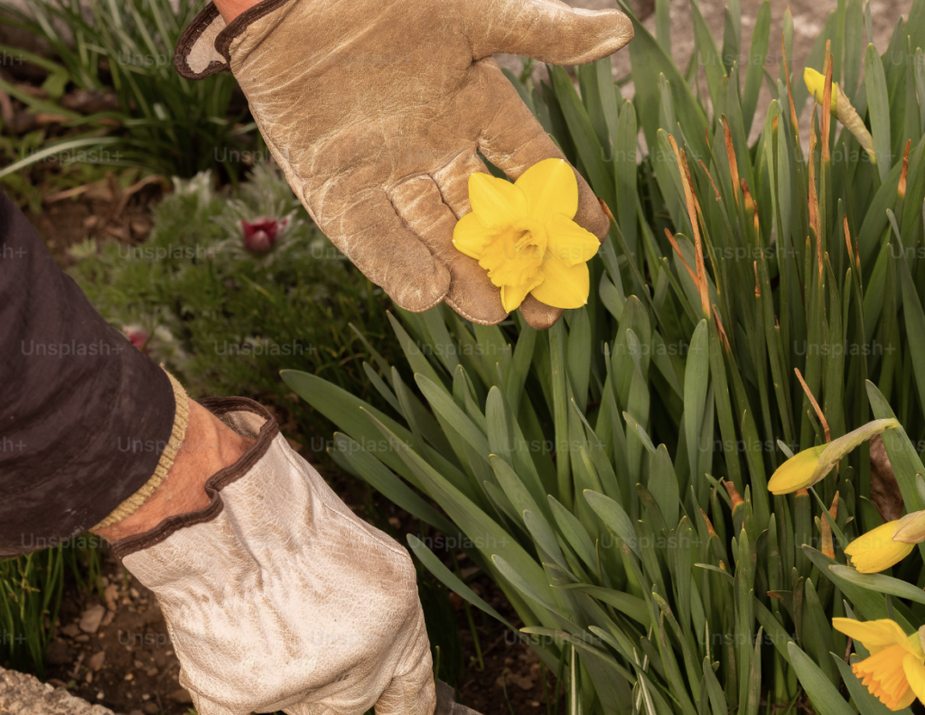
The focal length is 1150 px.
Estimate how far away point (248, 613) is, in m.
0.58
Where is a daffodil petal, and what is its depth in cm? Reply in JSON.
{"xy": [873, 633], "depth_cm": 52.3}
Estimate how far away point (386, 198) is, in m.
0.70
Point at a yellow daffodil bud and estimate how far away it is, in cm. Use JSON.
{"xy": [821, 459], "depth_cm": 53.8}
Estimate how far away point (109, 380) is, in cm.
52.5
